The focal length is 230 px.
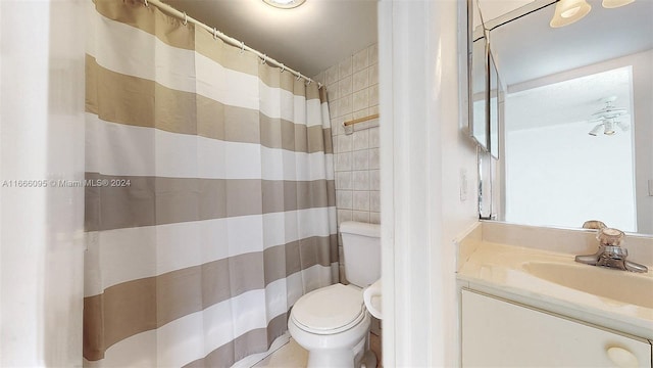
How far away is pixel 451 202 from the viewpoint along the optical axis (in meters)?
0.68

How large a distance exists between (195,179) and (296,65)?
3.88ft

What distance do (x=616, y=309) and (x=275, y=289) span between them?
1.37 metres

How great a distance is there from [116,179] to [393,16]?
3.52 feet

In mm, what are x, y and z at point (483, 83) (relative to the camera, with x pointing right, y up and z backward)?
(612, 393, -909)

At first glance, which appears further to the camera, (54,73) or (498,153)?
(498,153)

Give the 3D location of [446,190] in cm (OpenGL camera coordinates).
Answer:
(32, -2, -62)

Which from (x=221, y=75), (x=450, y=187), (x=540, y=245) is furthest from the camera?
(x=221, y=75)

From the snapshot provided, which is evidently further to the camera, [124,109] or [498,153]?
[498,153]

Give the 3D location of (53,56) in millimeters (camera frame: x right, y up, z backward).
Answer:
(-375, 174, -320)

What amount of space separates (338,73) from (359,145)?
0.60m

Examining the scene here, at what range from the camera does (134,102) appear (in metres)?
0.92

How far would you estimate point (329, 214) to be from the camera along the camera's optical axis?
1753 millimetres

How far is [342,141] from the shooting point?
68.4 inches

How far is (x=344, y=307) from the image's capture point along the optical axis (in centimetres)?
119

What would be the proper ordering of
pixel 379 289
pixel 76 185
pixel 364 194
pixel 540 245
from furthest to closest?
pixel 364 194 → pixel 540 245 → pixel 379 289 → pixel 76 185

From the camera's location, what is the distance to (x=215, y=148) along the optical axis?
3.83 feet

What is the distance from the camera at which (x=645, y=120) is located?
32.4 inches

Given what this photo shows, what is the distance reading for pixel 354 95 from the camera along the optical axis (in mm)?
1656

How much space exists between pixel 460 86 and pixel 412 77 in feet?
1.02

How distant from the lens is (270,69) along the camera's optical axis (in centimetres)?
145

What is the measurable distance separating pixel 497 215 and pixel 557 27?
2.73 feet

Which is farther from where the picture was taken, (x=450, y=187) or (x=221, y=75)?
(x=221, y=75)
